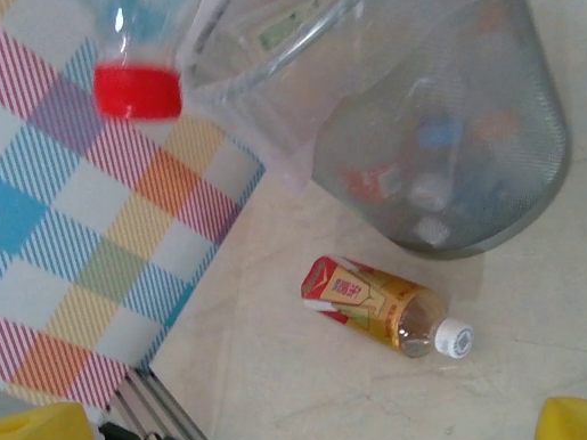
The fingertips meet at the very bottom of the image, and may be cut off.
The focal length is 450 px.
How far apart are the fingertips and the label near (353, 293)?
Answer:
333 mm
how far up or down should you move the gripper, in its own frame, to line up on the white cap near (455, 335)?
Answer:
143 mm down
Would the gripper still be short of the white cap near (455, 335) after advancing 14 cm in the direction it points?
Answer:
Yes
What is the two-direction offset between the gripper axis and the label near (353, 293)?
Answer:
43 mm right, then 147 mm down
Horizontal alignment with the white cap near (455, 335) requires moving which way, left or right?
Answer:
Right
